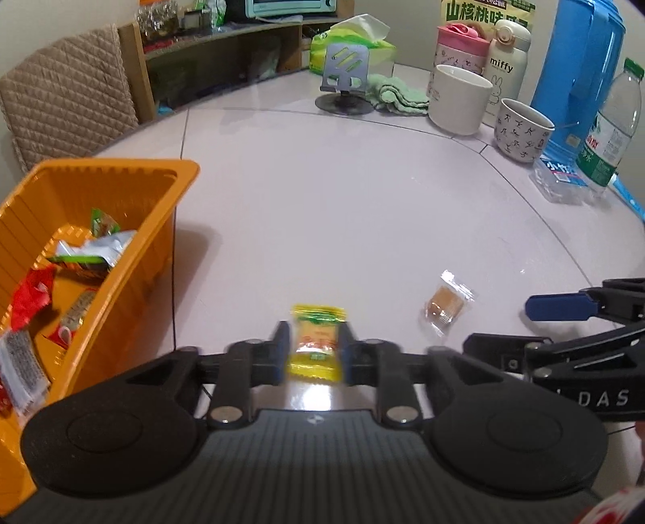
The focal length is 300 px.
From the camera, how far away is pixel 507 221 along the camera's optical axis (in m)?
0.258

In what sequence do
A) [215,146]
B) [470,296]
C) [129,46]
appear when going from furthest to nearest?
1. [129,46]
2. [215,146]
3. [470,296]

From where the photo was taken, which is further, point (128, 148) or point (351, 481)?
point (128, 148)

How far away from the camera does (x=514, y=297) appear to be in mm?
201

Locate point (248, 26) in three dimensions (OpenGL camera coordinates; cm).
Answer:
(-22.1, 75.5, -76.5)

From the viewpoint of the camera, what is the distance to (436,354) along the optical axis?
89 mm

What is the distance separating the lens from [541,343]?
101 mm

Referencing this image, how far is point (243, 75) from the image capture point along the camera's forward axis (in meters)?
1.143

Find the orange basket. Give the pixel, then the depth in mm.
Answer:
(161,177), 185 mm

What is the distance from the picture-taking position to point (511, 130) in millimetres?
308

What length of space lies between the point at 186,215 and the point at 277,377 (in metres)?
0.196

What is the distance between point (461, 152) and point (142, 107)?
89.2 centimetres

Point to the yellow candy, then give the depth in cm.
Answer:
(317, 343), 15.0 cm

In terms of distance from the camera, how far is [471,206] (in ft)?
0.879

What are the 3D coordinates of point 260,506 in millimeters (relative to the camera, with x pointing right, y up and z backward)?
(-9, -41, -35)

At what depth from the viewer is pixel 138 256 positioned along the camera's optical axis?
13.4 cm

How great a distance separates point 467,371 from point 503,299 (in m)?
0.158

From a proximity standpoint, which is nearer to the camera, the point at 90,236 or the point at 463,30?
the point at 90,236

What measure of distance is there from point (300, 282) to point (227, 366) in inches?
4.99

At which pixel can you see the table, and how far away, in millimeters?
[343, 210], 257 millimeters
